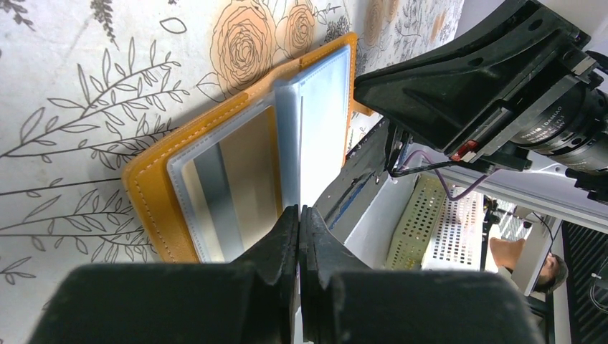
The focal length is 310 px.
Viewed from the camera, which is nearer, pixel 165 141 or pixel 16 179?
pixel 16 179

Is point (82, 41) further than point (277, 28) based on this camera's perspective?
No

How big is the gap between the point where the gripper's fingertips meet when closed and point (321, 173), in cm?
5.9

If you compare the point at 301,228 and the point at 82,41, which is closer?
the point at 82,41

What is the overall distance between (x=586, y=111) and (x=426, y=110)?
0.100 meters

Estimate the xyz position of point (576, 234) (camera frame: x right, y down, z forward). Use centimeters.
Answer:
(318.0, 69.7, 357.2)

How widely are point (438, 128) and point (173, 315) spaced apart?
230mm

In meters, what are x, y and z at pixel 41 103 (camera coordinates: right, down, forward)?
(-0.063, -0.017, 0.072)

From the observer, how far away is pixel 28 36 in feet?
0.219

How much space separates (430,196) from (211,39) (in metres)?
0.840

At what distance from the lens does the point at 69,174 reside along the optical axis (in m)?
0.083

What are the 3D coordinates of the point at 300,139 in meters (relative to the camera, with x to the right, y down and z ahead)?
(-0.003, -0.019, 0.160)

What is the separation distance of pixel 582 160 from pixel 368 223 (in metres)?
0.262

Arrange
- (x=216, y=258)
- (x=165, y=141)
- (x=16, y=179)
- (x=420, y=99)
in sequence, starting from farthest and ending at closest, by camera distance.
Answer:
1. (x=420, y=99)
2. (x=216, y=258)
3. (x=165, y=141)
4. (x=16, y=179)

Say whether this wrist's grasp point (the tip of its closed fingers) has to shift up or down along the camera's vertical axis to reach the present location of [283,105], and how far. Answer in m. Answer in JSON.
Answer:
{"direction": "up", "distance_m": 0.051}

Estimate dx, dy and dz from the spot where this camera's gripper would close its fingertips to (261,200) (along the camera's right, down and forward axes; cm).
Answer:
(-2.0, -0.6, 0.6)

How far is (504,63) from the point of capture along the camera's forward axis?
185 mm

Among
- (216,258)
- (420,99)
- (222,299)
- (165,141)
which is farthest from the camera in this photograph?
(420,99)

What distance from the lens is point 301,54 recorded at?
162 mm

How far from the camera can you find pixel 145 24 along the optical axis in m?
0.087

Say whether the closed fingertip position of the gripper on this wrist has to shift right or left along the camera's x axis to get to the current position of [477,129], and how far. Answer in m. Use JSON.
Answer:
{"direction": "right", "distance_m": 0.118}

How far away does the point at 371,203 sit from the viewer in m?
0.413

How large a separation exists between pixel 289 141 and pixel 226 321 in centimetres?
12.8

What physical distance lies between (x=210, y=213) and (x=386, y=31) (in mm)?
224

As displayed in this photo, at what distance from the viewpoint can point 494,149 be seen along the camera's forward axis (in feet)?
0.707

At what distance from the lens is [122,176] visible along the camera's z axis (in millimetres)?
94

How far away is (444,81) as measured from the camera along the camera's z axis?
202mm
